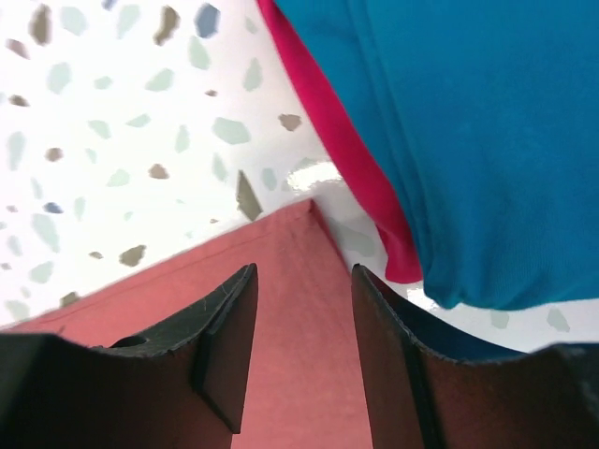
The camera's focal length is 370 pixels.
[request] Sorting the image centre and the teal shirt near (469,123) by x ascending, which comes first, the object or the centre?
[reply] The centre.
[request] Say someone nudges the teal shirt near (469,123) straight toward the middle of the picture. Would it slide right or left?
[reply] Left.
